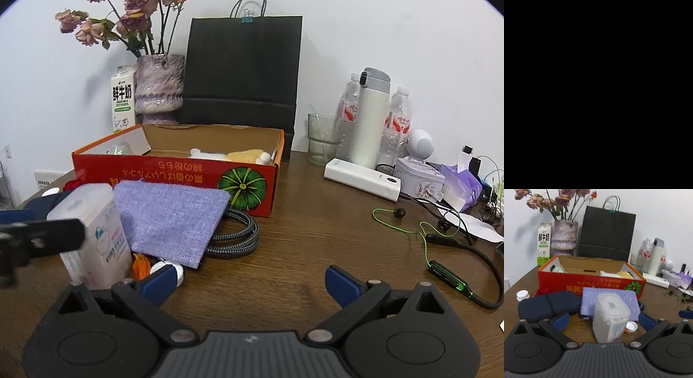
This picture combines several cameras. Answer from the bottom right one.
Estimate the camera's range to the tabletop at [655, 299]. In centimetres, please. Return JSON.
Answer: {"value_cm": 36.5}
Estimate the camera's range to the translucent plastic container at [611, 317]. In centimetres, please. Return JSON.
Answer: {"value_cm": 14.2}
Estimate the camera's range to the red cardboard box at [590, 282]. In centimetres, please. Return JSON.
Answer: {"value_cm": 30.1}
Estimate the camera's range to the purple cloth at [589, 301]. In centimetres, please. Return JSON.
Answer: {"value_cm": 24.1}
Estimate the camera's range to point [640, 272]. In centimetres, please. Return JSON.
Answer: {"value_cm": 59.7}
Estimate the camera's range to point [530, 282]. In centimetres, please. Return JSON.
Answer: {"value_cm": 35.7}
